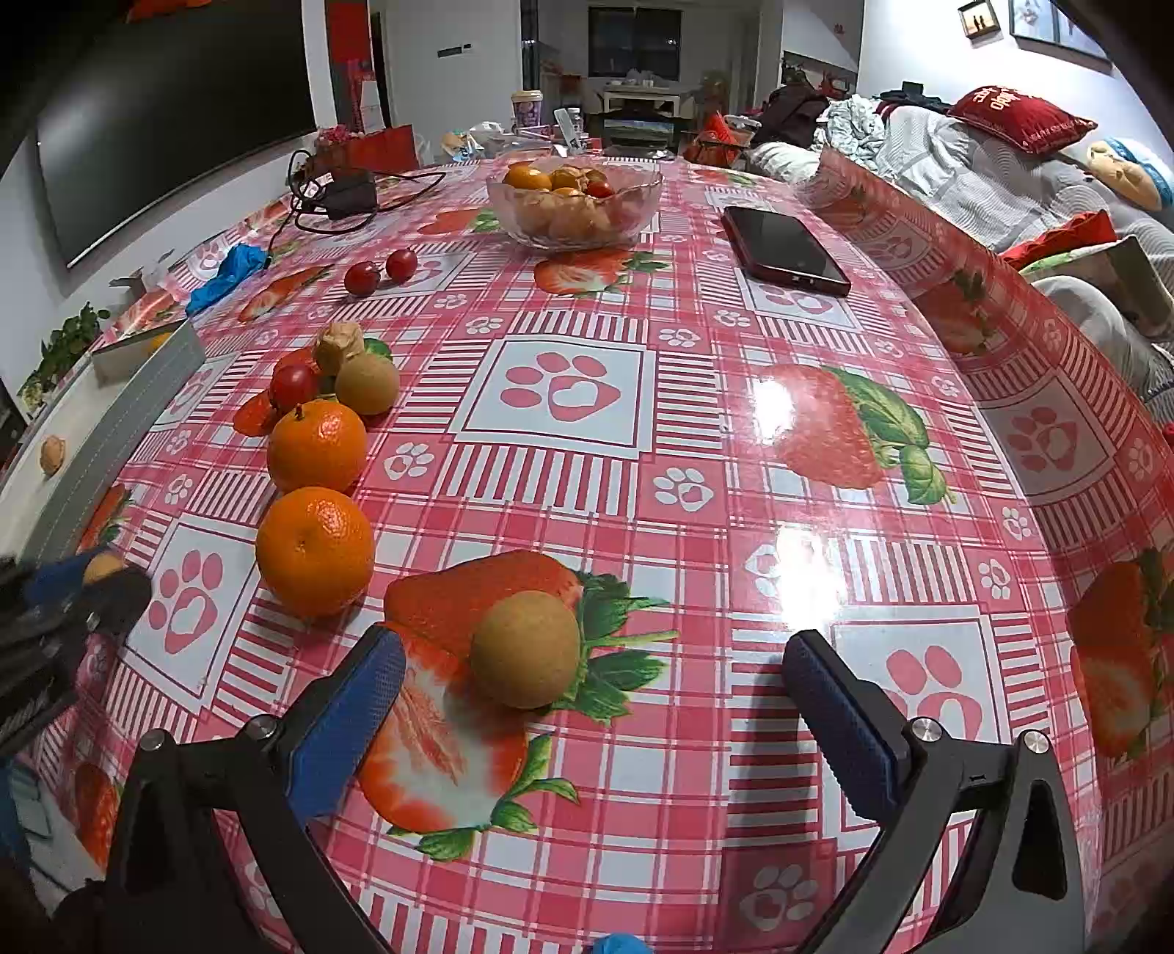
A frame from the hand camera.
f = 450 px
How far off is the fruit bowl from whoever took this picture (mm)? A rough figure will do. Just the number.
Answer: 248
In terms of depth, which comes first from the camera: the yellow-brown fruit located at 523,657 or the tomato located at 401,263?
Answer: yellow-brown fruit
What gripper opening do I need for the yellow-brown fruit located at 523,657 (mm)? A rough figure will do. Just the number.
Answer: 23
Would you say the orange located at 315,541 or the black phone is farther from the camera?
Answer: black phone
